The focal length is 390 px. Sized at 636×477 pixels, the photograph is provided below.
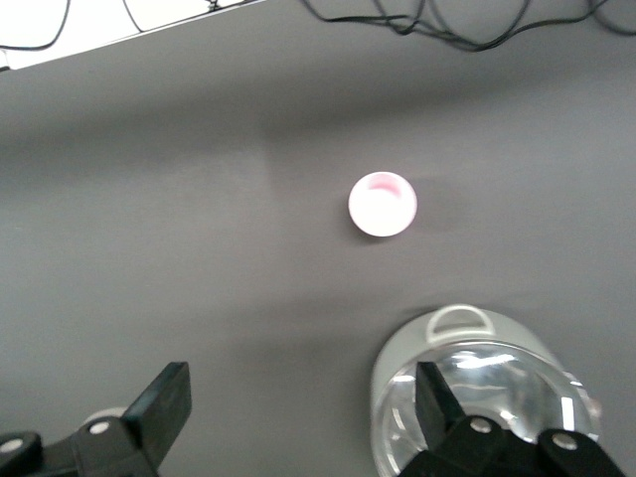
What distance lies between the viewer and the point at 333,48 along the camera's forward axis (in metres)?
0.529

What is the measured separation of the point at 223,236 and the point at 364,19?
1.201 feet

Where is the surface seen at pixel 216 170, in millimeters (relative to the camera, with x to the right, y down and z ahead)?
(-157, -104, 576)

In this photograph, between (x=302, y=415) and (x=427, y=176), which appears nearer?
(x=427, y=176)

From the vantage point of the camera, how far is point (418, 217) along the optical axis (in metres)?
0.537

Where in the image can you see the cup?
[383, 204]

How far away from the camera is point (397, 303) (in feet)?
1.824

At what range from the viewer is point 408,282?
550mm

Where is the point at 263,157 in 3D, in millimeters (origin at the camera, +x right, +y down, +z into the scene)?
(-83, -120, 562)

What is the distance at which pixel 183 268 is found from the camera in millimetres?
604

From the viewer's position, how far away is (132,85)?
582 mm

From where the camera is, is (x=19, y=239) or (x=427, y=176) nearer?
(x=427, y=176)

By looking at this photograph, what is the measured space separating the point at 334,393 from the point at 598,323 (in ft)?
1.252

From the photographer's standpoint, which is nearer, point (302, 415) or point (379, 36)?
point (379, 36)

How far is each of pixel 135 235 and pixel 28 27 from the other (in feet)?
1.209

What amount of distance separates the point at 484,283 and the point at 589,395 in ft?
0.689

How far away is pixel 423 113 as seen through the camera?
521 mm

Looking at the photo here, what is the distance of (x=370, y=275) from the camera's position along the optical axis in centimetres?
55.8
